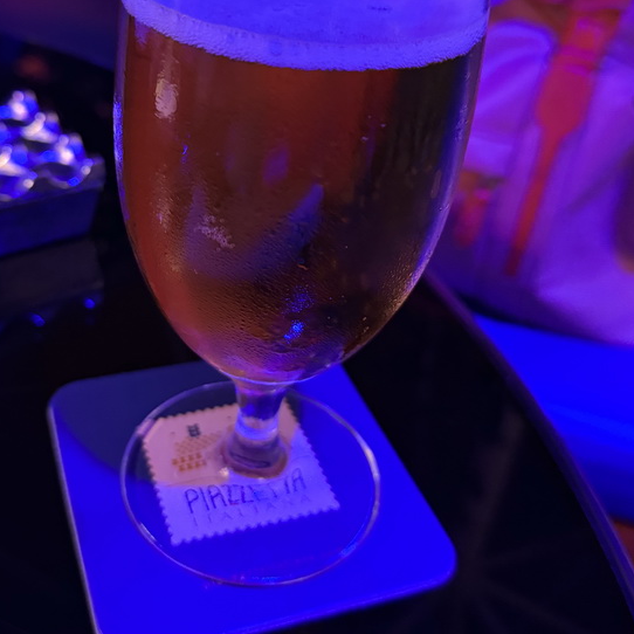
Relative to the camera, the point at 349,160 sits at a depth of 28.7 centimetres.
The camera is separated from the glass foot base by 34.5 centimetres.
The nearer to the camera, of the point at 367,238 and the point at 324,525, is the point at 367,238.
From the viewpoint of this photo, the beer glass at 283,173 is 28.6 centimetres away.
